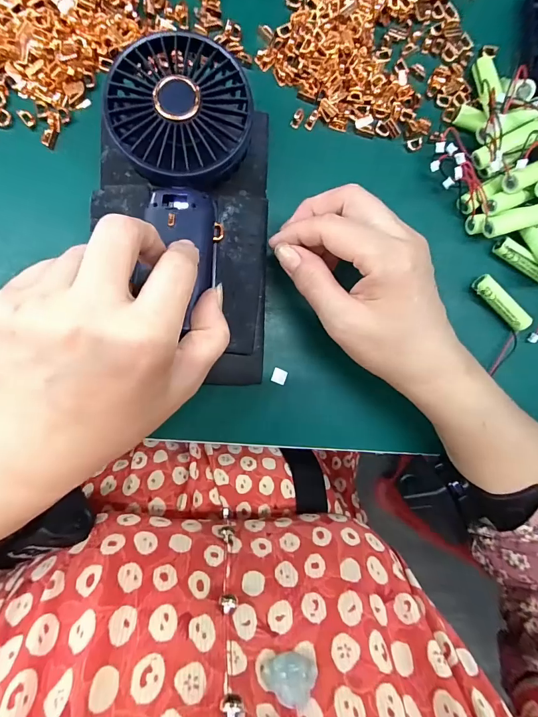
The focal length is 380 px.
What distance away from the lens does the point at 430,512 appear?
30.3 cm

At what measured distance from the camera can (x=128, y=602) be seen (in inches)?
7.59

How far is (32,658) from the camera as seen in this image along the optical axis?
6.61 inches

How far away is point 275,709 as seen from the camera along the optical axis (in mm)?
179

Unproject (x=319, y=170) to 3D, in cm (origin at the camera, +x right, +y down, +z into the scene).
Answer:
(3.9, -14.8, 28.9)

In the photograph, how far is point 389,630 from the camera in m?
0.21

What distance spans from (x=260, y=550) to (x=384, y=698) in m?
0.09

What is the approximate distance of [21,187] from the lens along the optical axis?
265 millimetres

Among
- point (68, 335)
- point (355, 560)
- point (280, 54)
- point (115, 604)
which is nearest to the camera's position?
point (68, 335)

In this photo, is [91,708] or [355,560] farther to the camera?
[355,560]

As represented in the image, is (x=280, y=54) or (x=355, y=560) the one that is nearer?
(x=355, y=560)

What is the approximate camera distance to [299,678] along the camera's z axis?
18.6cm

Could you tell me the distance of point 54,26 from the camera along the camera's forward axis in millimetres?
244

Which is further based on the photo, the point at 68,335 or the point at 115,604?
the point at 115,604

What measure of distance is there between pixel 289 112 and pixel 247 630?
0.33 meters

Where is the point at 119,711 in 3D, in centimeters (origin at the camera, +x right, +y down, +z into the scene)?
(-6.2, 14.5, 16.2)

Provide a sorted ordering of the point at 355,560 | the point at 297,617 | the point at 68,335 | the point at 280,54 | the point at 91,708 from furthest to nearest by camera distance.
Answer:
the point at 280,54, the point at 355,560, the point at 297,617, the point at 91,708, the point at 68,335

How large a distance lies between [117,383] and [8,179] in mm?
224

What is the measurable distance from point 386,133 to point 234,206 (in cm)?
14.0

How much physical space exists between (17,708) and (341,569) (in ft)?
0.53

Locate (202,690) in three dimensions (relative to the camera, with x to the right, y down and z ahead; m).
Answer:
(-0.030, 0.146, 0.173)

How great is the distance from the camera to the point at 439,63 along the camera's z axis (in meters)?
0.28

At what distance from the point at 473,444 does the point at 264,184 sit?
0.742ft
